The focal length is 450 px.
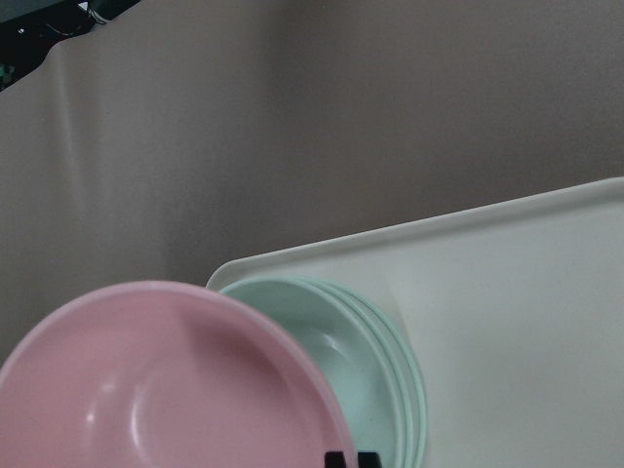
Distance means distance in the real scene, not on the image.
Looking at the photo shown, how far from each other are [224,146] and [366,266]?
160mm

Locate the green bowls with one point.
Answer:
[351,342]

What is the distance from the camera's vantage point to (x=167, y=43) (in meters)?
0.418

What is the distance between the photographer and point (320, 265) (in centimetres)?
31.1

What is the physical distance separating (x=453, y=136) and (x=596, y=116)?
0.248ft

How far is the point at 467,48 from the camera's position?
0.928 feet

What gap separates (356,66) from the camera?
1.047ft

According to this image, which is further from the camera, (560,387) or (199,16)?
(199,16)

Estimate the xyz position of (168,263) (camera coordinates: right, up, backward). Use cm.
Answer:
(-12.3, -2.7, -38.3)

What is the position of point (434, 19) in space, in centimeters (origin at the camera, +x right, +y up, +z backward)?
(7.9, 14.0, -29.5)

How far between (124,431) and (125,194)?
26.1cm

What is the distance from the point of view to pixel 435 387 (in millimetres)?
266

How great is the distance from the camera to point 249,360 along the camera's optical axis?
0.197 metres

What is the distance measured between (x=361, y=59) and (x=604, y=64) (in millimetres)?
148

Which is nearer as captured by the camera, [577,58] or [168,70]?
[577,58]

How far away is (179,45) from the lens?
0.410 metres

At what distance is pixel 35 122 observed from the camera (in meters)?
0.509

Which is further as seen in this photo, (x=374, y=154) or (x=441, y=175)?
(x=374, y=154)

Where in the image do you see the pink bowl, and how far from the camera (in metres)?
(166,390), 0.207 metres
